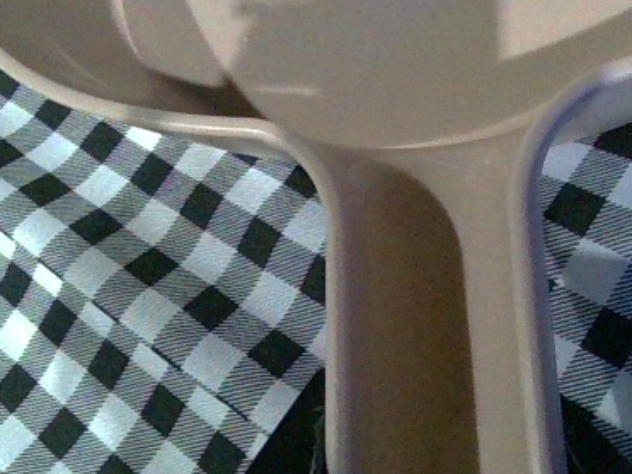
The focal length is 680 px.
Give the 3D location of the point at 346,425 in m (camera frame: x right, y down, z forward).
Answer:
(0.004, 0.022, 0.081)

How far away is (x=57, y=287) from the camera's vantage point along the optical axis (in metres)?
0.20

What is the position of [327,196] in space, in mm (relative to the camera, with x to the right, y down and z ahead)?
(2, -5, 92)

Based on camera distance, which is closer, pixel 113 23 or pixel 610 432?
pixel 610 432

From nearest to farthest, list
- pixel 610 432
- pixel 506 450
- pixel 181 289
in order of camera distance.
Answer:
pixel 506 450, pixel 610 432, pixel 181 289

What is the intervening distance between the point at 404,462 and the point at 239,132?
0.171ft

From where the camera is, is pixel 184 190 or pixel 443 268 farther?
pixel 184 190

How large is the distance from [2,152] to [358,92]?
0.349 feet

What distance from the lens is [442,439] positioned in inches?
3.40

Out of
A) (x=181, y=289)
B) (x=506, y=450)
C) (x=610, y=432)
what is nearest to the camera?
(x=506, y=450)

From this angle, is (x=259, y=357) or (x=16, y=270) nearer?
(x=259, y=357)

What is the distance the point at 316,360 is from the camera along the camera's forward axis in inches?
6.14

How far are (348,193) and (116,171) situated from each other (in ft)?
0.37

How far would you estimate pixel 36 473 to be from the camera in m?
0.18

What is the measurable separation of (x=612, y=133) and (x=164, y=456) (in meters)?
0.13

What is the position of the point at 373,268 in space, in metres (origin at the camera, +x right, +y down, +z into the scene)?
(0.008, 0.004, 0.095)

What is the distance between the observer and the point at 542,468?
0.241 ft

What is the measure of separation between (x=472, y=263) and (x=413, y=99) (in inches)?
2.86

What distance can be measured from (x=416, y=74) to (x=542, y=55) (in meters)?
0.03

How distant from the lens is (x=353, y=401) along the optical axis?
0.271 feet

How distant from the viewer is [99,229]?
0.18 m

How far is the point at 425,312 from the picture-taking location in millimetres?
93

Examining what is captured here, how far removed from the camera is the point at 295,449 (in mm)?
79
